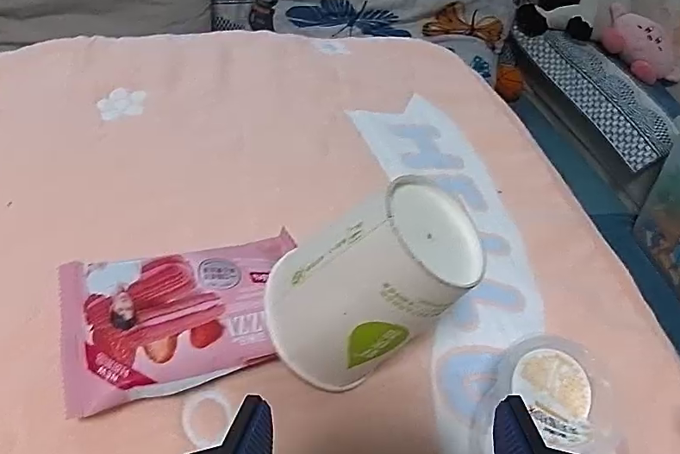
Can you tell me if the paper cup is right or left of the pink snack wrapper in this shot? right
Does the paper cup have a width smaller than 20 mm? no
